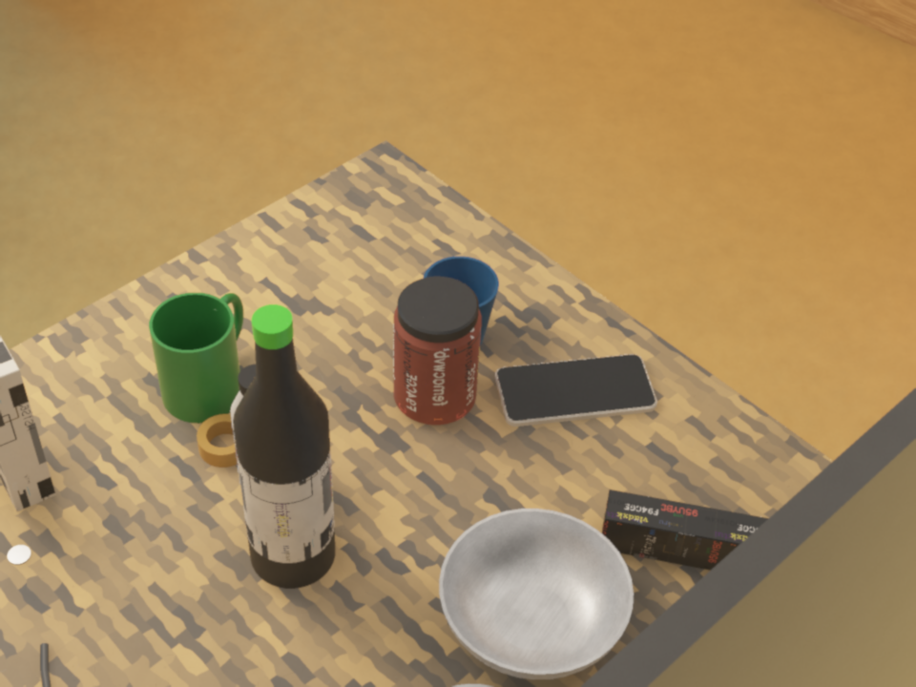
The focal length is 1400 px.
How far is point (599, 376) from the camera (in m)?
1.395
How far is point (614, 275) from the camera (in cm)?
277.9
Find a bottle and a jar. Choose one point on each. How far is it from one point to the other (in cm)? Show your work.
Bottle: at (284, 461), depth ≈ 109.2 cm
Jar: at (436, 350), depth ≈ 127.1 cm
Offset in the image plane ≈ 14.4 cm
Depth offset = 127.1 - 109.2 = 17.9 cm
Distance = sqrt(offset in the image plane^2 + depth offset^2) = sqrt(14.4^2 + 17.9^2) = 23.0 cm
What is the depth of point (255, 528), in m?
1.173
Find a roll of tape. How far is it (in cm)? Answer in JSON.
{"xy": [212, 451], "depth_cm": 129.9}
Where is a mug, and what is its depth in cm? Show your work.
Location: (201, 371)
Opposite edges: (193, 423), (197, 292)
Span in pixels = sqrt((197 - 193)^2 + (423 - 292)^2) = 131 px
Actual span ≈ 12.6 cm
Distance = focal length * actual span / span in pixels = 1400 * 12.6 / 131 = 134.7 cm
